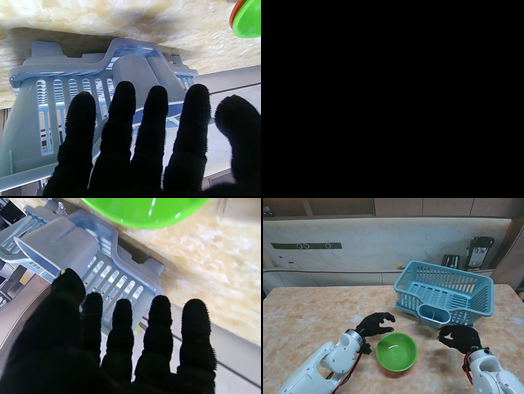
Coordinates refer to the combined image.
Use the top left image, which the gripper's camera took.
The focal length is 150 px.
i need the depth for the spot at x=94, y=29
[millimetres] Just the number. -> 242
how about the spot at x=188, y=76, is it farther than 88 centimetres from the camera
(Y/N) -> N.
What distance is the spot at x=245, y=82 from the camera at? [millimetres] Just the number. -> 714
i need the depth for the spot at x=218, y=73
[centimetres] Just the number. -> 70.0
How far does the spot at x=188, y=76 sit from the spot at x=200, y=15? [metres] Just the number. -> 0.152
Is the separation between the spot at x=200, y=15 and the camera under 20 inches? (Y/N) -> Y.
